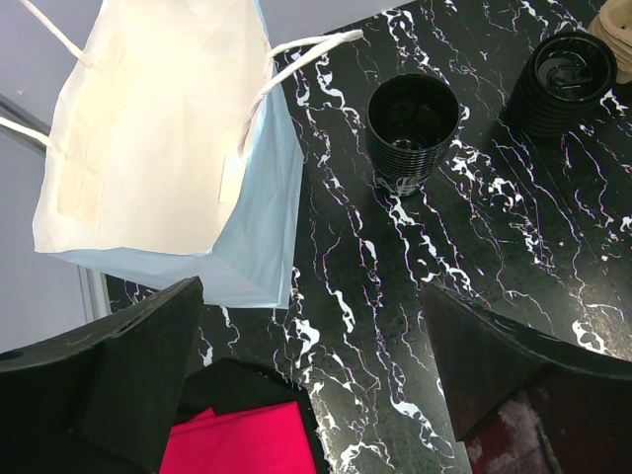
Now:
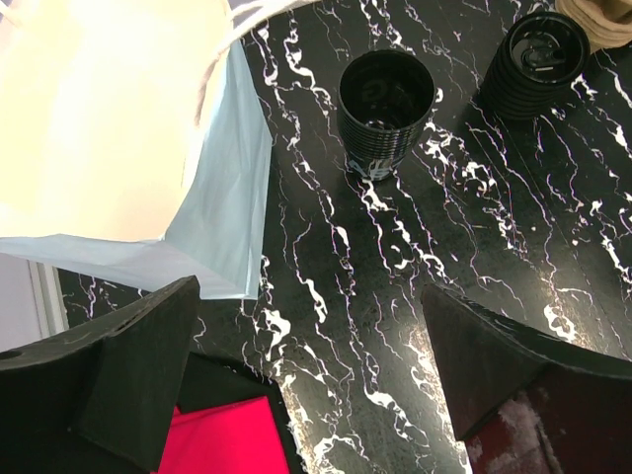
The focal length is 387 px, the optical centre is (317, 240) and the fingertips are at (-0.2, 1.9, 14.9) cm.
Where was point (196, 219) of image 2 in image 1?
[238, 235]
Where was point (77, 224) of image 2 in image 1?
[136, 239]
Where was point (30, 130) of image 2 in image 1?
[94, 155]
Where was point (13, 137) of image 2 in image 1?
[81, 162]
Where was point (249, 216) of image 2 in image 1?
[282, 230]
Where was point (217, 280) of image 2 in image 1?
[252, 290]
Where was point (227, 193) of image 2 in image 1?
[265, 210]
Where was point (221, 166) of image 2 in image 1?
[260, 187]
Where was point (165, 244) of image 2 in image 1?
[212, 257]
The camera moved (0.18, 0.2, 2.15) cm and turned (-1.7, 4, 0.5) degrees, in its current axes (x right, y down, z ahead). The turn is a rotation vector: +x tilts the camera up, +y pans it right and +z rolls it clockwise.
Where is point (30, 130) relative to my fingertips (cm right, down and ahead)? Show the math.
In image 1: (94, 155)
Lens distortion: small
With the camera's turn undone = (94, 155) rotated by (1.7, -4, -0.5) degrees = (54, 141)
Disparity in x = 54 - 30 = 24 px
Pixels from centre = 54 - 317 = -263 px
Depth = (focal length * move right - pixels from centre * move ahead) / disparity = (387 * 0.18 - (-263) * 2.15) / 24 = (69.66 - (-565.45)) / 24 = 635.11 / 24 = 26.5 cm
Right of the camera ≈ -20.0 cm
Down from the camera ≈ -7.6 cm
From the fingertips = (right, down, depth) - fingertips = (-20.0, -7.6, 26.5) - (-0.2, 1.9, 14.9) = (-19.8, -9.5, 11.6) cm
Between the fingers? no
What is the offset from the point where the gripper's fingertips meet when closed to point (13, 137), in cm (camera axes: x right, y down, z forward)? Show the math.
In image 1: (81, 162)
Lens distortion: small
With the camera's turn undone = (81, 162) rotated by (1.7, -4, -0.5) degrees = (40, 148)
Disparity in x = 40 - 13 = 27 px
Pixels from centre = 40 - 317 = -277 px
Depth = (focal length * move right - pixels from centre * move ahead) / disparity = (387 * 0.18 - (-277) * 2.15) / 27 = (69.66 - (-595.55)) / 27 = 665.21 / 27 = 24.6 cm
Right of the camera ≈ -19.6 cm
Down from the camera ≈ -6.7 cm
From the fingertips = (right, down, depth) - fingertips = (-19.6, -6.7, 24.6) - (-0.2, 1.9, 14.9) = (-19.4, -8.6, 9.7) cm
Between the fingers? no
